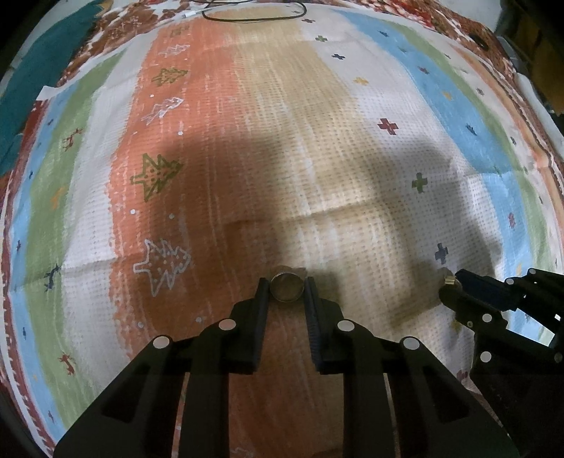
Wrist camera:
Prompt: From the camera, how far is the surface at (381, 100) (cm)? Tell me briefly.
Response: From the viewpoint of this photo, the surface at (381, 100) is 16.1 cm away.

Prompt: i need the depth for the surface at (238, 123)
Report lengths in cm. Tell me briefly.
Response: From the lens, the surface at (238, 123) is about 14.6 cm away.

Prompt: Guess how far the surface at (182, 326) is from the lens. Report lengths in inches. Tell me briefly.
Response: The camera sees the surface at (182, 326) at a depth of 4.2 in.

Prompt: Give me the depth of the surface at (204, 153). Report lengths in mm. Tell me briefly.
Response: The distance between the lens and the surface at (204, 153) is 138 mm.

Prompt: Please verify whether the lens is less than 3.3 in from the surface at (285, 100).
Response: no

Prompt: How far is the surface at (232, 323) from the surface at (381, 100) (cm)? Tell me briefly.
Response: The Euclidean distance from the surface at (232, 323) to the surface at (381, 100) measures 21.0 cm.

